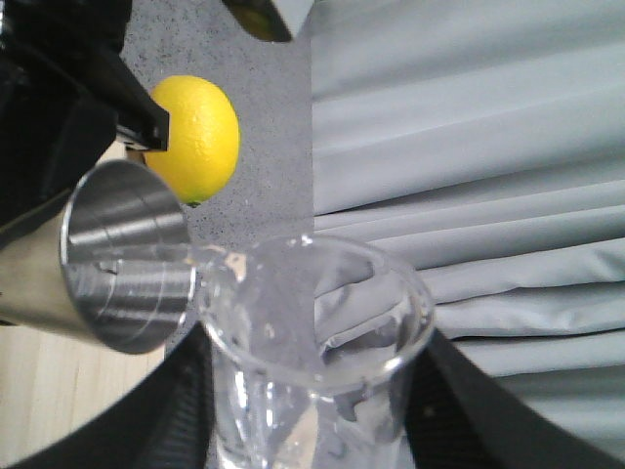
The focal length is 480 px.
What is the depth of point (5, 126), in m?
0.130
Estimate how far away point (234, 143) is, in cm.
32.3
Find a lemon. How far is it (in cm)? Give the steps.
Position in the image: (198, 161)
Edge pixels: (186, 202), (200, 78)
Apparent span = √((200 − 186)² + (202 − 78)²) = 125 px
Actual span ≈ 8.2 cm
Depth = focal length × actual span / apparent span = 480 × 8.2 / 125 = 31.5 cm
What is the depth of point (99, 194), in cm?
11.8
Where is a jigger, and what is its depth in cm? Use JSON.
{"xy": [65, 285], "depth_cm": 9.8}
